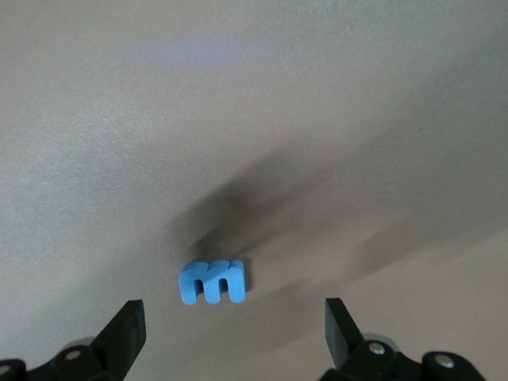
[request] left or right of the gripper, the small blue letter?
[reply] left
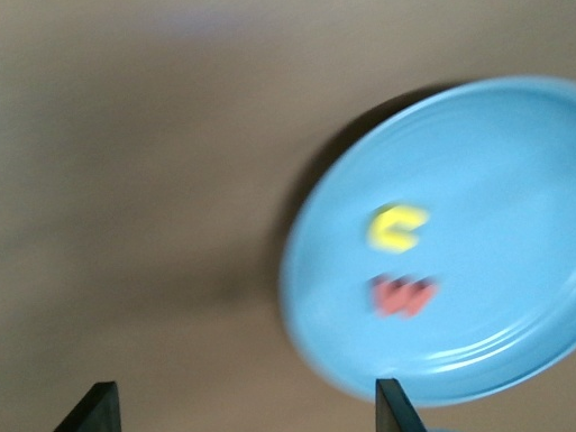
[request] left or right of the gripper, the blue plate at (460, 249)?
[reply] right
